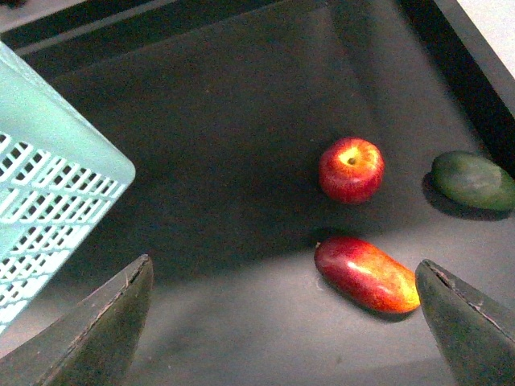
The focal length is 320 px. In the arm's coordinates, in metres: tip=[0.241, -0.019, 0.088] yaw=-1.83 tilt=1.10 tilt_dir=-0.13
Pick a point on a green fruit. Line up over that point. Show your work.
Green fruit: at (473, 180)
Spot straight below the gripper: (330, 361)
Error right in the image ≈ 0.181 m
Error up in the image ≈ 0.175 m
Image right, in the arm's axes = (cos(yaw), sin(yaw)) = (cos(-1.83), sin(-1.83)) = (-0.256, -0.967)
Image up, in the arm's axes = (-sin(yaw), cos(yaw)) = (0.967, -0.256)
Move = error right × image right + error up × image up = 0.181 × (-0.256, -0.967) + 0.175 × (0.967, -0.256) = (0.123, -0.220) m
New position = tip + move = (0.241, -0.019) + (0.123, -0.220) = (0.364, -0.239) m
Length of the move = √(0.123² + (-0.220)²) = 0.252 m
Lined up before moving (within 0.02 m)? 0.252 ≥ 0.02, so no
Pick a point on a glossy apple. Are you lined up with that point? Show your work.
Glossy apple: at (352, 169)
Spot straight below the gripper: (330, 361)
Error right in the image ≈ 0.050 m
Error up in the image ≈ 0.197 m
Image right, in the arm's axes = (cos(yaw), sin(yaw)) = (cos(-1.83), sin(-1.83)) = (-0.256, -0.967)
Image up, in the arm's axes = (-sin(yaw), cos(yaw)) = (0.967, -0.256)
Move = error right × image right + error up × image up = 0.050 × (-0.256, -0.967) + 0.197 × (0.967, -0.256) = (0.178, -0.099) m
New position = tip + move = (0.241, -0.019) + (0.178, -0.099) = (0.419, -0.118) m
Length of the move = √(0.178² + (-0.099)²) = 0.204 m
Lined up (within 0.02 m)? 0.204 ≥ 0.02, so no
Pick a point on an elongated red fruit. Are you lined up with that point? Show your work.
Elongated red fruit: at (366, 274)
Spot straight below the gripper: (330, 361)
Error right in the image ≈ 0.048 m
Error up in the image ≈ 0.079 m
Image right, in the arm's axes = (cos(yaw), sin(yaw)) = (cos(-1.83), sin(-1.83)) = (-0.256, -0.967)
Image up, in the arm's axes = (-sin(yaw), cos(yaw)) = (0.967, -0.256)
Move = error right × image right + error up × image up = 0.048 × (-0.256, -0.967) + 0.079 × (0.967, -0.256) = (0.064, -0.067) m
New position = tip + move = (0.241, -0.019) + (0.064, -0.067) = (0.305, -0.086) m
Length of the move = √(0.064² + (-0.067)²) = 0.093 m
Lined up (within 0.02 m)? 0.093 ≥ 0.02, so no
